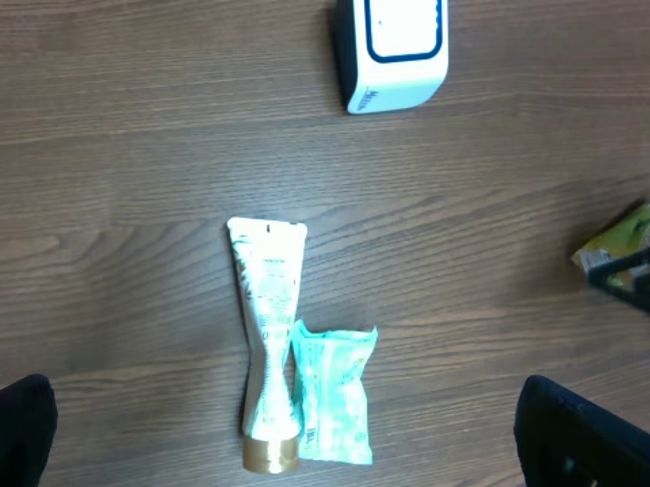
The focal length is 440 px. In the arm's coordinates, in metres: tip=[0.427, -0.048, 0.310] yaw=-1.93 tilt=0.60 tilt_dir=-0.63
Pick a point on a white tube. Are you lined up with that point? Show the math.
White tube: pixel (268, 241)
Where the gripper would land if it went straight down: (216, 320)
Offset right in the image: about 0.043 m
Offset up in the image: about 0.072 m
Image right, in the arm's axes = (cos(yaw), sin(yaw)) = (cos(-1.93), sin(-1.93)) = (-0.352, -0.936)
Image up, in the arm's axes = (-sin(yaw), cos(yaw)) = (0.936, -0.352)
Move = offset right * image right + offset up * image up = 0.043 * (-0.352, -0.936) + 0.072 * (0.936, -0.352) = (0.052, -0.066) m
Target = tip + move = (0.427, -0.048) + (0.052, -0.066) = (0.479, -0.114) m
Length of the move = sqrt(0.052^2 + (-0.066)^2) = 0.084 m
Lined up (within 0.02 m)? 0.084 >= 0.02, so no
